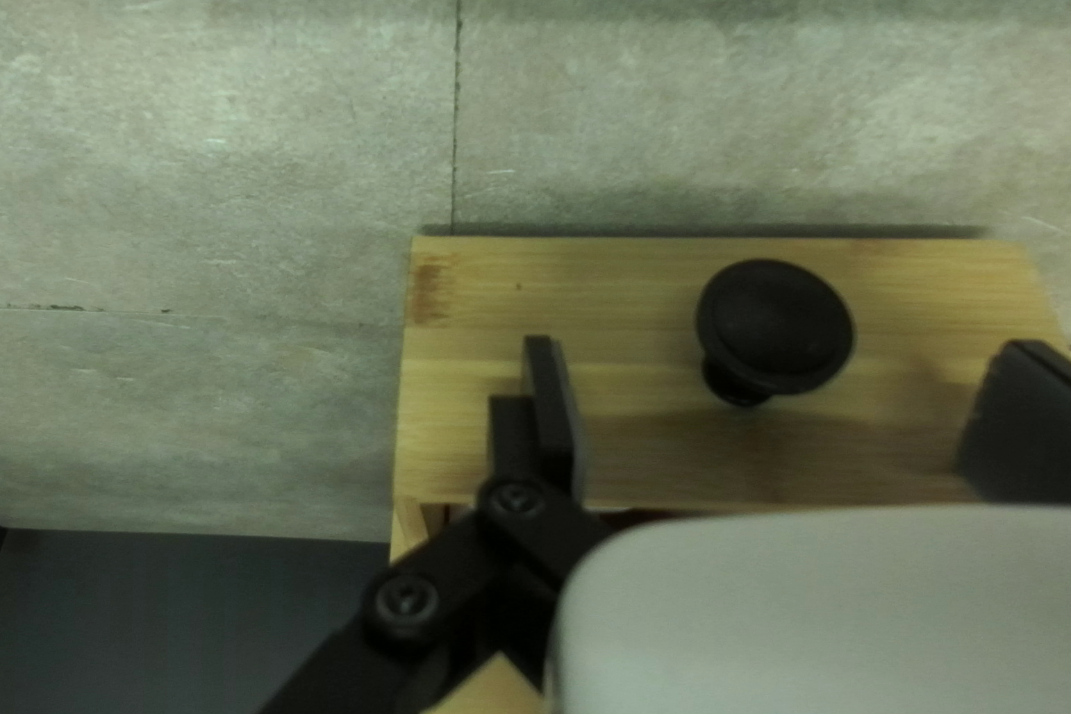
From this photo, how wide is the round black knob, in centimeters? around 3.2 cm
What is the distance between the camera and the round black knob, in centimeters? around 16.0 cm
